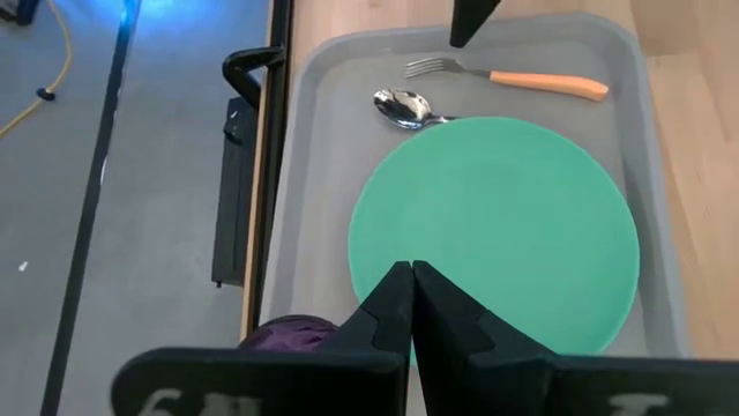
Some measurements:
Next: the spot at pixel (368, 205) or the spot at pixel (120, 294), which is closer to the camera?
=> The spot at pixel (368, 205)
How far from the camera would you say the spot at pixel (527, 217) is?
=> 1.1 feet
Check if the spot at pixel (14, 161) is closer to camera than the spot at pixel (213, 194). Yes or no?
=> No
